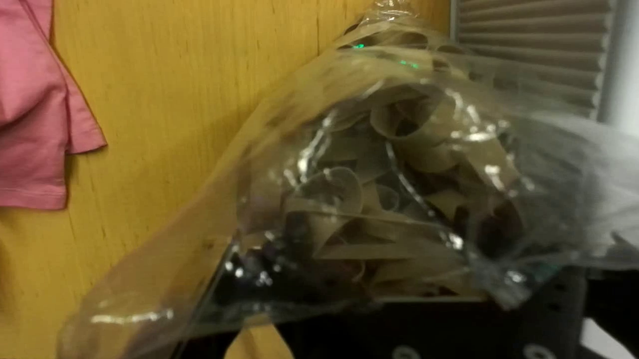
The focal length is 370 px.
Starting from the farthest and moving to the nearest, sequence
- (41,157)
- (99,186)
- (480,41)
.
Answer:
(99,186) → (41,157) → (480,41)

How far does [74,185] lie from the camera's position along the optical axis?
332 millimetres

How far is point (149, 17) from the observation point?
0.909 feet

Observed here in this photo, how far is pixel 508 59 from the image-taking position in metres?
0.173

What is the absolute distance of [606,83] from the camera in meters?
0.116

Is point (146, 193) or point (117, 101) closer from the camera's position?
point (117, 101)

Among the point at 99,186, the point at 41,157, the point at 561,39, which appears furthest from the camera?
the point at 99,186

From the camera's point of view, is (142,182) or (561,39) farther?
(142,182)

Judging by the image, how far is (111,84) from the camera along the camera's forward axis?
0.297 m

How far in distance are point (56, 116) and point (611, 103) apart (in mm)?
355

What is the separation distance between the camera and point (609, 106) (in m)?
0.117

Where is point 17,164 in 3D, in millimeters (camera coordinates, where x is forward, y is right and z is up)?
(305, -250, 13)

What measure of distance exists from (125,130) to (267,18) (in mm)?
153

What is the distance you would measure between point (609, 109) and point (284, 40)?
21.4 centimetres

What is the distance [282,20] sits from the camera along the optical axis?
270 millimetres

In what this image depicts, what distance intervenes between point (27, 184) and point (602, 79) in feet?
1.307

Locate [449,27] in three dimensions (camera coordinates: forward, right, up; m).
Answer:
(0.257, 0.092, 0.107)

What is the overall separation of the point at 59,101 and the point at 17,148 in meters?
0.053

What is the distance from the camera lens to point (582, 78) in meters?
0.124

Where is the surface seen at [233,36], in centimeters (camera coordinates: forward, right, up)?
(27.7, -6.4, 10.8)

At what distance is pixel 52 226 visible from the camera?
13.76 inches

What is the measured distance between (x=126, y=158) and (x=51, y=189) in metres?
0.074

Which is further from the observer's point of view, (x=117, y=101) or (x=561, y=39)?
(x=117, y=101)
